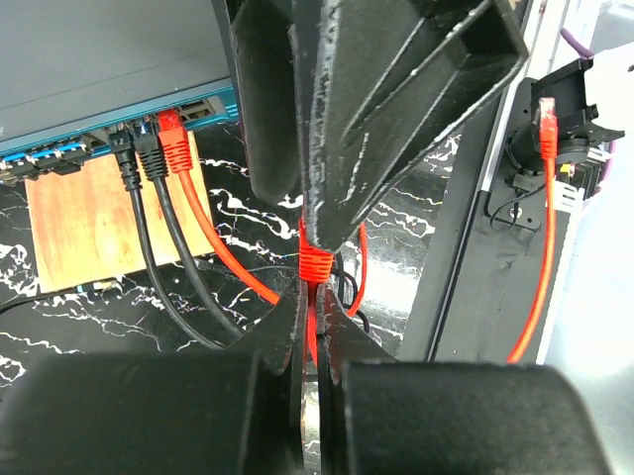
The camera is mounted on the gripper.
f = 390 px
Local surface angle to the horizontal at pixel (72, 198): 1 deg
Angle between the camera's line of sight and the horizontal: 81 deg
